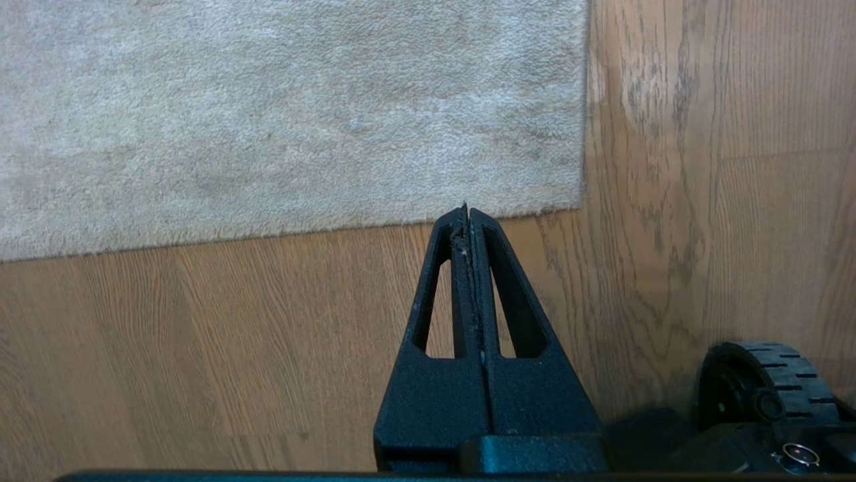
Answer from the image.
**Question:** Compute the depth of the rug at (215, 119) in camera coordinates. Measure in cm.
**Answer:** 47.4 cm or so.

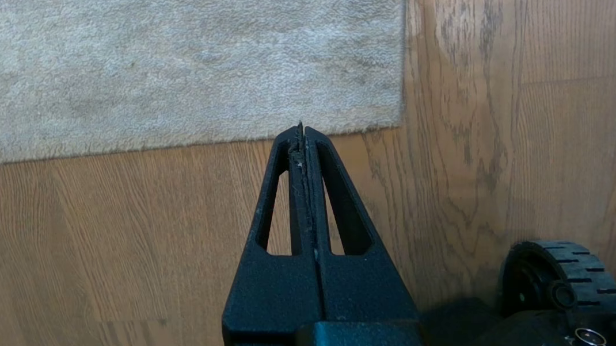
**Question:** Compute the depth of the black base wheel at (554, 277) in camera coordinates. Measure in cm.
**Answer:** 45.5 cm or so.

